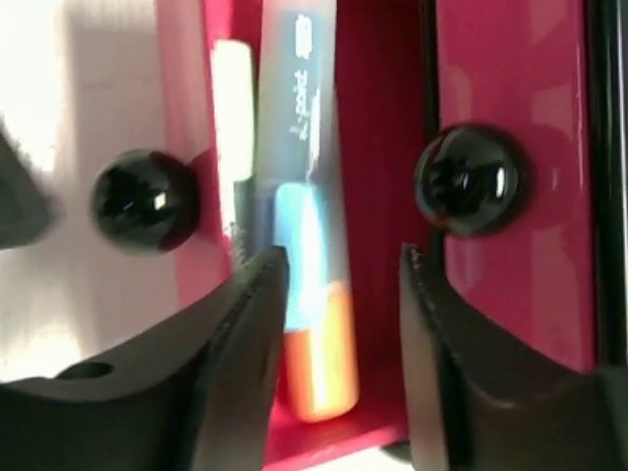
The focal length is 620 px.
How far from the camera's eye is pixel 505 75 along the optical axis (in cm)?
15.7

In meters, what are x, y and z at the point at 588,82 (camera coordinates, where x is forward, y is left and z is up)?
(0.139, -0.065, 0.037)

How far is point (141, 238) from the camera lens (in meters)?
0.165

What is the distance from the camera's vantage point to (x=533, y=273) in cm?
15.6

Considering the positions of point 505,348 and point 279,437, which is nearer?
point 505,348

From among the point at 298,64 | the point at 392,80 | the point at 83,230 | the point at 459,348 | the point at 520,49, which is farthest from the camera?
the point at 83,230

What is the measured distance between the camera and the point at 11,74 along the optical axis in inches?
9.30

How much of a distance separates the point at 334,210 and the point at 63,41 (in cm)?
13.3

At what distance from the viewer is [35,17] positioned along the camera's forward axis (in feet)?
0.784

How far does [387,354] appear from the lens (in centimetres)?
22.9

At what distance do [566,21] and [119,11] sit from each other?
186mm

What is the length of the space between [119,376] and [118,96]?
20.4 cm

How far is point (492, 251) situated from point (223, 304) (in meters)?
0.087

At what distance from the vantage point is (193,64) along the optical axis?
0.557ft

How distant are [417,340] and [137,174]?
9.8 centimetres

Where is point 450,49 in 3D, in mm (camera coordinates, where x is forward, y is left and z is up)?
(173, -40, 54)

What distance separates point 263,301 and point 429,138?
9.2 centimetres

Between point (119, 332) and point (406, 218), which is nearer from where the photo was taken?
point (406, 218)

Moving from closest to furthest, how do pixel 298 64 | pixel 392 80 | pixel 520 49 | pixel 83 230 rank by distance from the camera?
pixel 520 49, pixel 298 64, pixel 392 80, pixel 83 230

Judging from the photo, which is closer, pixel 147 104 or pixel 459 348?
pixel 459 348

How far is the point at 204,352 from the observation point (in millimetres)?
87

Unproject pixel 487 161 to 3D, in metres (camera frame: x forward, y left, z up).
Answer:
(0.148, -0.043, 0.018)

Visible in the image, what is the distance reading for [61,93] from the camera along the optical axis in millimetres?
245
